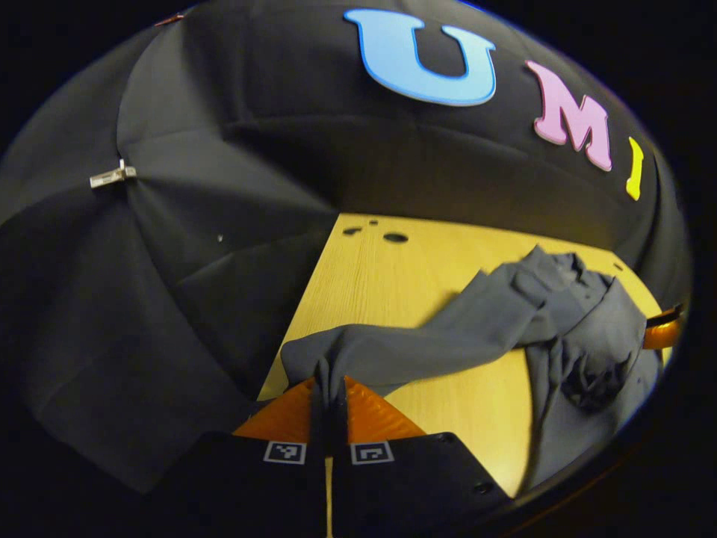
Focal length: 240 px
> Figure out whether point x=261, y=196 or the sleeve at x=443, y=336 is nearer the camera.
the sleeve at x=443, y=336
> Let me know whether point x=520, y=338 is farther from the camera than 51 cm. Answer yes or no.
no
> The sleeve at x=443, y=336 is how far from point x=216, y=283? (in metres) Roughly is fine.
approx. 0.47 m
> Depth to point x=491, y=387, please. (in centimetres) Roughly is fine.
approx. 20 cm
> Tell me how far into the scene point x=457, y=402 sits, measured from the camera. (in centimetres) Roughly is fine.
approx. 18 cm
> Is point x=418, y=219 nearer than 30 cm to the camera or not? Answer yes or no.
no
